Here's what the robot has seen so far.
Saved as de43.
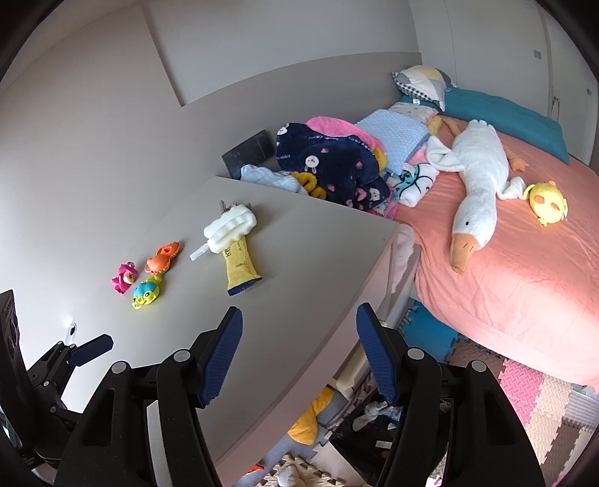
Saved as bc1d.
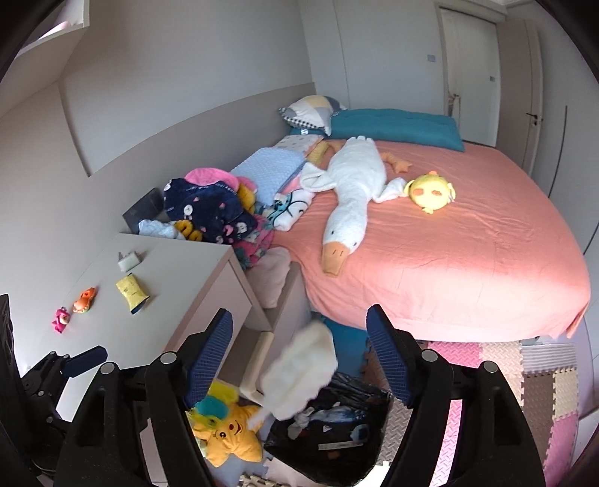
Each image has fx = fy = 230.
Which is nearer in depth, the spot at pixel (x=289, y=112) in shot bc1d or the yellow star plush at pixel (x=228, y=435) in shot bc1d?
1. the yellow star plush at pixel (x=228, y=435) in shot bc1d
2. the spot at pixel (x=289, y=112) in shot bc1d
1
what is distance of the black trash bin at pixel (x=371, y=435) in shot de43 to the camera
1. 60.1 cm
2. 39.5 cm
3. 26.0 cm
1
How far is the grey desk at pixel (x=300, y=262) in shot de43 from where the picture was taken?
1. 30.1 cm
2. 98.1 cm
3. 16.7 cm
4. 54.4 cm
1
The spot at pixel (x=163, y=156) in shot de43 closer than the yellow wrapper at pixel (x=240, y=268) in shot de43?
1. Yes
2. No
2
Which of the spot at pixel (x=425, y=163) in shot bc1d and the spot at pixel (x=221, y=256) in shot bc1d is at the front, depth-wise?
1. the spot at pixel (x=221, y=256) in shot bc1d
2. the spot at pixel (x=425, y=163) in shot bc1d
1
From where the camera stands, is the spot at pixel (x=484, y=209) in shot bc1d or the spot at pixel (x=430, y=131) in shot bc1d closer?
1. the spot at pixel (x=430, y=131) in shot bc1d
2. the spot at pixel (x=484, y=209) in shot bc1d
2
